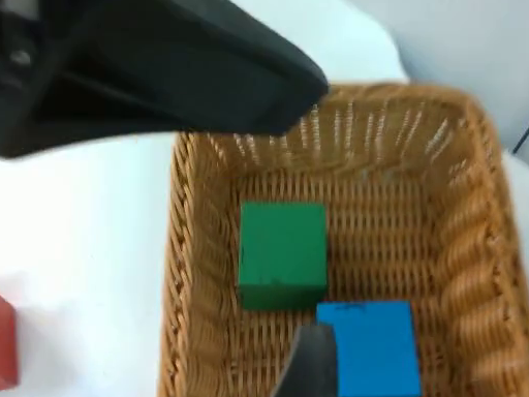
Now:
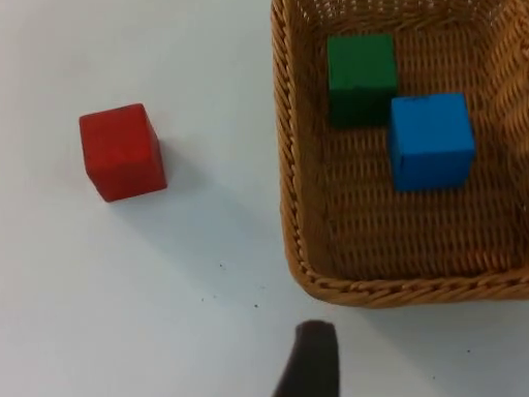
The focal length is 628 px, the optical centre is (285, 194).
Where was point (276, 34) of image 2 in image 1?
[174, 195]
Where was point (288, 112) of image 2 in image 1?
[178, 318]
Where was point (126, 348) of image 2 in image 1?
out of view
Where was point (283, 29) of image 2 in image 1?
[184, 188]
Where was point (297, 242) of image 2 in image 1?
out of view
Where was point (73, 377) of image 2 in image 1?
out of view
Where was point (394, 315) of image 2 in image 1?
out of view
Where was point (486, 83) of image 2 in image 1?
[439, 259]
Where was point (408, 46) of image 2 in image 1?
[349, 195]
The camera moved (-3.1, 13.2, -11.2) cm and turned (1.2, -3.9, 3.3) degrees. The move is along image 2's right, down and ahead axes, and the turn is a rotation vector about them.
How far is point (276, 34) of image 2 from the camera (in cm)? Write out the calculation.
Match in image 1: (174, 195)
Lens distortion: small
With the camera's turn undone = (174, 195) rotated by (-1.2, 3.9, -3.3) degrees = (218, 213)
Parallax in y = 213 - 34 = 179 px
Pixels from centre = 213 - 194 = 19 px
Depth = (focal length * move down - pixels from centre * move ahead) / parallax = (628 * 13.2 - 19 * (-11.2)) / 179 = (8289.6 - (-212.8)) / 179 = 8502.4 / 179 = 47.5 cm
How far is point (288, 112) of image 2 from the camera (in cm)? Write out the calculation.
Match in image 1: (178, 318)
Lens distortion: small
With the camera's turn undone = (178, 318) rotated by (-1.2, 3.9, -3.3) degrees = (229, 335)
Parallax in y = 335 - 112 = 223 px
Pixels from centre = 335 - 194 = 141 px
Depth = (focal length * move down - pixels from centre * move ahead) / parallax = (628 * 13.2 - 141 * (-11.2)) / 223 = (8289.6 - (-1579.2)) / 223 = 9868.8 / 223 = 44.3 cm
